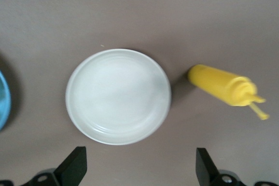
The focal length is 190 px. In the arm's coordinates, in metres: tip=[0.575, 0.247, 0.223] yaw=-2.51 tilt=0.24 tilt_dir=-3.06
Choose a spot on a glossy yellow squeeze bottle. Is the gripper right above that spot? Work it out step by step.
Glossy yellow squeeze bottle: at (225, 86)
Where the gripper would land: (126, 87)
Error right in the picture ≈ 0.146 m
Error up in the picture ≈ 0.022 m
Picture right, in the arm's axes = (cos(yaw), sin(yaw)) = (cos(-2.51), sin(-2.51)) = (-0.807, -0.590)
Picture up, in the arm's axes = (-sin(yaw), cos(yaw)) = (0.590, -0.807)
Move = error right × picture right + error up × picture up = 0.146 × (-0.807, -0.590) + 0.022 × (0.590, -0.807) = (-0.105, -0.104) m
New position = tip + move = (0.575, 0.247) + (-0.105, -0.104) = (0.470, 0.143) m
Distance to move = √((-0.105)² + (-0.104)²) = 0.148 m
Lined up (within 0.02 m)? 0.148 ≥ 0.02, so no
